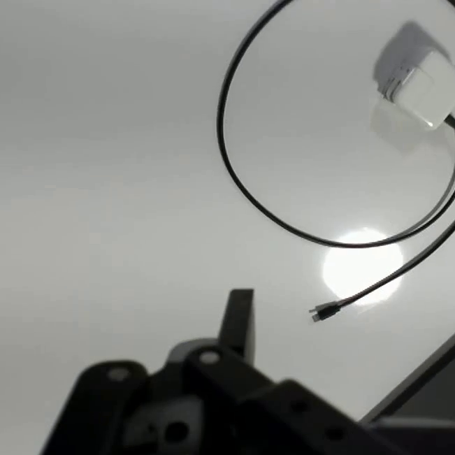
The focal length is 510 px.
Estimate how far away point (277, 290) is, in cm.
44.9
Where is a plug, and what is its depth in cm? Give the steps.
Pixel: (428, 86)
Edge pixels: (400, 66), (454, 107)
Size in the image = sqrt((454 - 400)**2 + (107 - 66)**2) = 68 px
Real size ~ 4.9 cm
Depth = focal length * real size / size in the image = 510 * 4.9 / 68 = 36.8 cm
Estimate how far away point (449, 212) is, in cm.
44.6
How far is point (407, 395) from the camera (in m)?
0.52
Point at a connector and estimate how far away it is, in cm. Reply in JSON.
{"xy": [331, 307], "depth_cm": 46.3}
